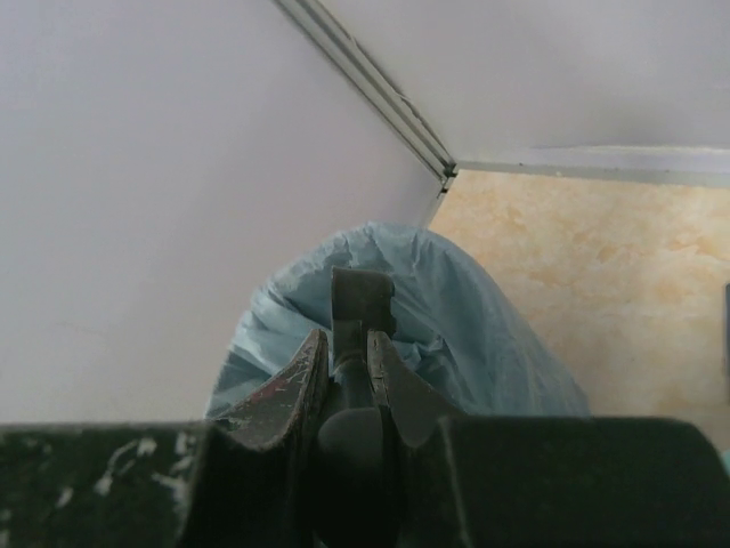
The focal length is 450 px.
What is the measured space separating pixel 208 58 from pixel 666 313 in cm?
54.0

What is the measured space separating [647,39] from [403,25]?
0.252 m

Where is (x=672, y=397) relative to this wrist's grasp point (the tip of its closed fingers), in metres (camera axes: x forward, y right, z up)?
(0.224, 0.263, -0.081)

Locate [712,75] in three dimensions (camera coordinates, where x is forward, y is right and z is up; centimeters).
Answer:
(37.3, 29.3, 17.0)

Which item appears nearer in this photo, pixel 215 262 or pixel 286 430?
pixel 286 430

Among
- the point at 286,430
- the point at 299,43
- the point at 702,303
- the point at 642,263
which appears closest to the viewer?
the point at 286,430

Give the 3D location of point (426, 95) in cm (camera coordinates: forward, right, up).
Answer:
(61.3, 8.4, 25.1)

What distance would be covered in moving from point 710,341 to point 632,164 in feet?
0.715

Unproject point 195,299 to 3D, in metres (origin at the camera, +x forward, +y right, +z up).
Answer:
(0.557, -0.211, -0.027)

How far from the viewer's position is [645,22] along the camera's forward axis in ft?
1.181

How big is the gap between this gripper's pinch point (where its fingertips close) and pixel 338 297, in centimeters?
3.6

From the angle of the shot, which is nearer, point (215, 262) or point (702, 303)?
point (702, 303)

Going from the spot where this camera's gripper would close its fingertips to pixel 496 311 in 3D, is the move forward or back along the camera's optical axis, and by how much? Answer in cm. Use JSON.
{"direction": "forward", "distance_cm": 6.2}

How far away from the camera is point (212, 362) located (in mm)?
589

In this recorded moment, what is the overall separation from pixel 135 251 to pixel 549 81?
1.613ft

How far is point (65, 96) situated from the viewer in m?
0.431

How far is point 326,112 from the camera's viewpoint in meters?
0.601

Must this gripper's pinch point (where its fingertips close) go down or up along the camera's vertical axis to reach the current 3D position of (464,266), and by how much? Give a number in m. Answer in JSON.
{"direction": "up", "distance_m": 0.026}

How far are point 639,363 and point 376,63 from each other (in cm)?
47.6

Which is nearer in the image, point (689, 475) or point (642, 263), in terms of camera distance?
point (689, 475)

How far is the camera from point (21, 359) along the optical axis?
1.514 ft

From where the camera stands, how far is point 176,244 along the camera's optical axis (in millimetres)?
528

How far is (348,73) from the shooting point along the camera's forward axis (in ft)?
1.946

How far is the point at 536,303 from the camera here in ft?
1.627

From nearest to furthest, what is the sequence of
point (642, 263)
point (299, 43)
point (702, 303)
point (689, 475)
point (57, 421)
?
point (689, 475) → point (702, 303) → point (642, 263) → point (57, 421) → point (299, 43)

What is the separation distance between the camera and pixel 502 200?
0.598 metres

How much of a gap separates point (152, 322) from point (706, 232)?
1.951 feet
